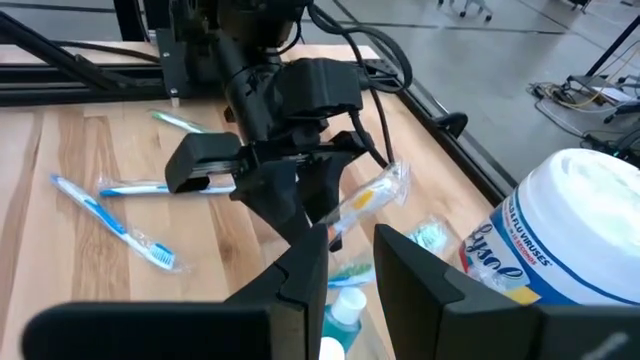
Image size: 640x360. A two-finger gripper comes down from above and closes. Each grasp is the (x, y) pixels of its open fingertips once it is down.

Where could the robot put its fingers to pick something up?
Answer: [[143, 271], [174, 244]]

